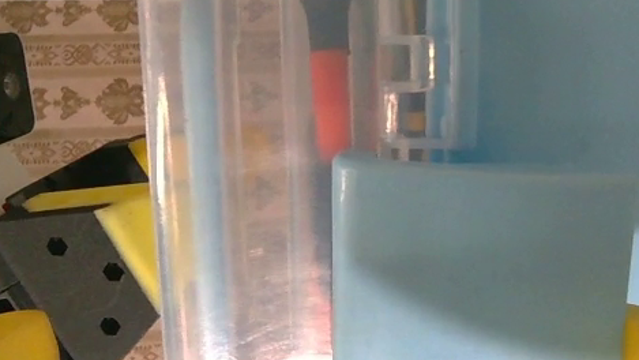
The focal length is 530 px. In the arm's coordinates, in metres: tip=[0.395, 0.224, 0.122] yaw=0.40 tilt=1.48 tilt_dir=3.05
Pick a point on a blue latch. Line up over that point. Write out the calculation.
Blue latch: at (480, 297)
Going straight down, the gripper lands at: (361, 332)
Offset right in the picture ~ 0.008 m
Offset up in the picture ~ 0.008 m
Picture right, in the arm's axes = (cos(yaw), sin(yaw)) = (cos(0.40), sin(0.40)) = (0.921, 0.389)
Picture up, in the arm's axes = (-sin(yaw), cos(yaw)) = (-0.389, 0.921)
Move = offset right * picture right + offset up * picture up = 0.008 * (0.921, 0.389) + 0.008 * (-0.389, 0.921) = (0.004, 0.010) m
New position = tip + move = (0.395, 0.224) + (0.004, 0.010) = (0.399, 0.234) m
Length of the move = sqrt(0.004**2 + 0.010**2) = 0.011 m
Lined up to begin with (within 0.02 m)? 0.011 < 0.02, so yes
